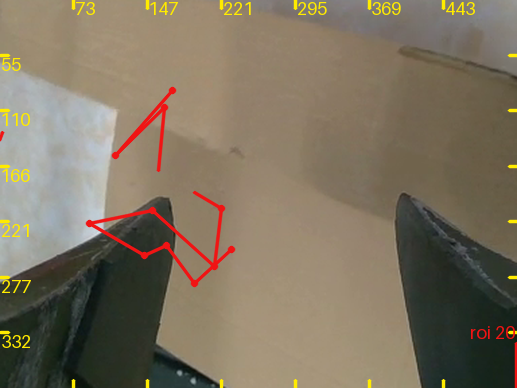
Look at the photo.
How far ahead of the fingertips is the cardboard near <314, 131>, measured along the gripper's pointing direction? Around 0.046m to go.
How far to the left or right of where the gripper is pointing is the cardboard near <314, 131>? Roughly 0.010m to the right.
